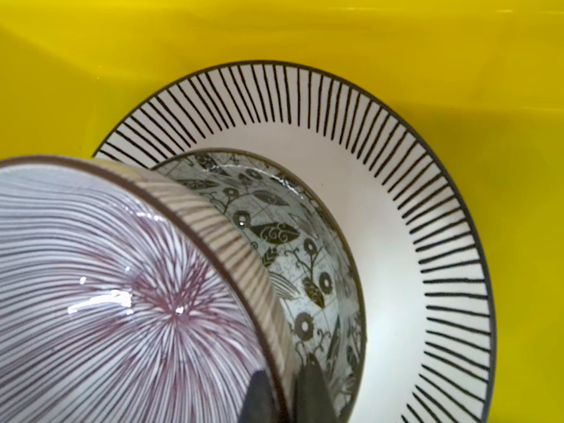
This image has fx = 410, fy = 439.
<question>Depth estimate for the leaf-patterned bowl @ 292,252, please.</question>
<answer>7.4 in</answer>
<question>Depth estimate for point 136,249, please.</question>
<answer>5.4 in</answer>
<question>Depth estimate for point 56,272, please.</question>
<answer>5.4 in</answer>
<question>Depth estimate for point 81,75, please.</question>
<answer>10.3 in</answer>
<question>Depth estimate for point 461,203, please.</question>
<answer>5.9 in</answer>
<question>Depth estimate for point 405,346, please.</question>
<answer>7.1 in</answer>
